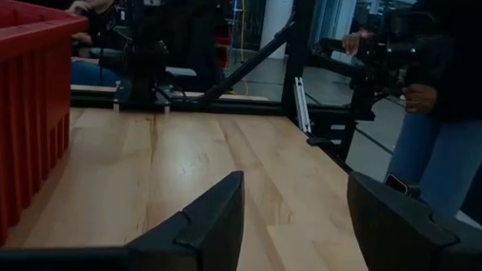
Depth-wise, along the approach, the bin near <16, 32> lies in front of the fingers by 0.164 m.
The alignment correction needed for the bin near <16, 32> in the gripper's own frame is 0.217 m to the left and 0.050 m up.
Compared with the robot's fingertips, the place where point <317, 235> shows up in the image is lower.
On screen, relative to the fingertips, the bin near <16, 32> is higher.
